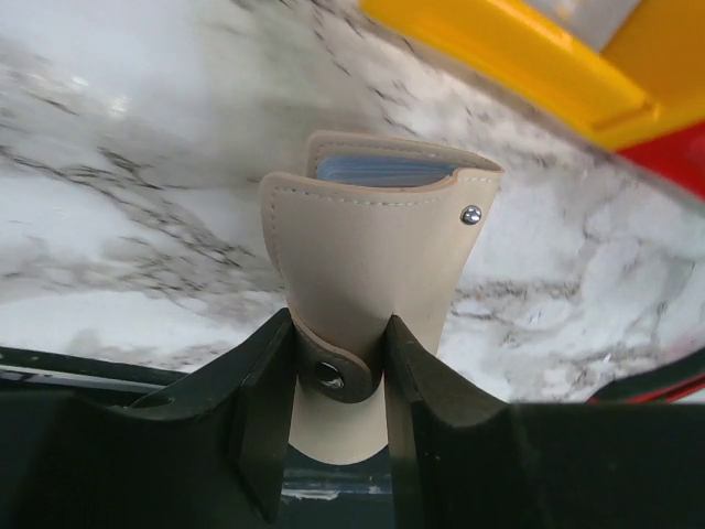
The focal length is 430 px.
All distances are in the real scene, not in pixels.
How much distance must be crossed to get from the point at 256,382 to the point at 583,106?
0.15m

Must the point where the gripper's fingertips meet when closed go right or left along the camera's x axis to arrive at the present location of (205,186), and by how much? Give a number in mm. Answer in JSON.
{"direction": "left", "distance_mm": 54}

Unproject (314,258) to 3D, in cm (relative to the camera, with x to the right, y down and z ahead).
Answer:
(-1.0, -0.3, 10.6)

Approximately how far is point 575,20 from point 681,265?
195 millimetres

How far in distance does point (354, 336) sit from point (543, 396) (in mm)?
261

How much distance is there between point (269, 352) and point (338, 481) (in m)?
0.25

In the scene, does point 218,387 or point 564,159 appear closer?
point 218,387

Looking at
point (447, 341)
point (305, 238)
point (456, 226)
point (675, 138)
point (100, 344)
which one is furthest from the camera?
point (447, 341)

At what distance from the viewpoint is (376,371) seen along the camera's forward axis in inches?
5.16

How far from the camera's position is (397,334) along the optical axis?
11.8cm

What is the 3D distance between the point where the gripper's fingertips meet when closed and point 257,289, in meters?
0.07

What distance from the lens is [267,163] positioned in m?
0.18

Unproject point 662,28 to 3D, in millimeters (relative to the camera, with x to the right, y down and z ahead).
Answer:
(115, -90, 160)

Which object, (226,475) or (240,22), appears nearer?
(226,475)

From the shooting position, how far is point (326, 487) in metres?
0.31

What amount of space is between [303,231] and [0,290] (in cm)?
15.4

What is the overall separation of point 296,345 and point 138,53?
4.39 inches

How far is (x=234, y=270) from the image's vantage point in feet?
0.65

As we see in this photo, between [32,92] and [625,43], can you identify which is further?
[625,43]

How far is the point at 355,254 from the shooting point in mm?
107

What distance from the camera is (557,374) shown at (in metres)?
0.31

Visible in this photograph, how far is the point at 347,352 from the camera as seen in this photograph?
12.2cm

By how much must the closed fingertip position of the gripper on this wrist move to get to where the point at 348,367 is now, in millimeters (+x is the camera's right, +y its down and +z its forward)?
(4, 9, -26)

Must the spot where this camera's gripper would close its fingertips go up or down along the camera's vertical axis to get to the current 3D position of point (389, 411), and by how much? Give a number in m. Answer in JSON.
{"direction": "down", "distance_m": 0.021}

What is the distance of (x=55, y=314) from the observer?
7.40 inches

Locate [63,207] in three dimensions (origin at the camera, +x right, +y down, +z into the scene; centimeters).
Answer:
(-11.3, -2.4, 16.5)

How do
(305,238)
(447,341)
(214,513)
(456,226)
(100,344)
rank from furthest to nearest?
(447,341) → (100,344) → (456,226) → (305,238) → (214,513)
